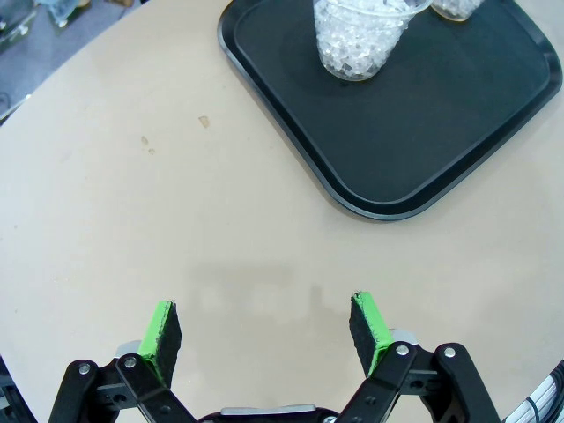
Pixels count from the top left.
Q1. how far past the cup at (357,40) is the point at (205,218), depth-wise
Report lengths in centimetres.
A1. 6.0 centimetres

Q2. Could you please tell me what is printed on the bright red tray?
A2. The tray is black, not red

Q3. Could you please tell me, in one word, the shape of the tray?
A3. Rectangular

Q4. Give me the range from the camera to the tray at (424,132). Report lengths in centimetres.
A4. 24.6 centimetres

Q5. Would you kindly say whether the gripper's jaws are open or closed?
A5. They are open

